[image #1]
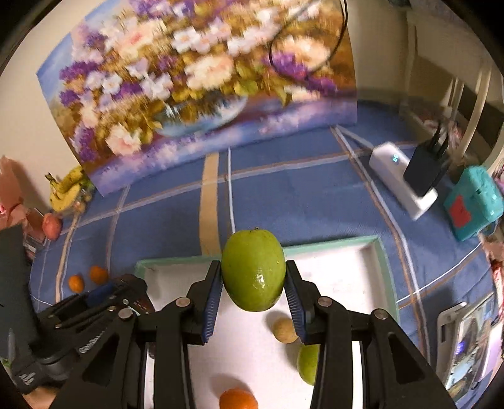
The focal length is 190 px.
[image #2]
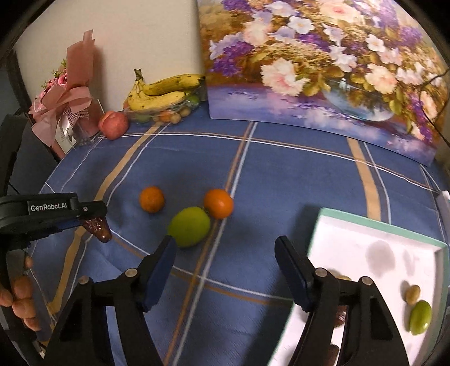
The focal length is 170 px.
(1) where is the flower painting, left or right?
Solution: right
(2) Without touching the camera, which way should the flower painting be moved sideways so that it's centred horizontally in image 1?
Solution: right
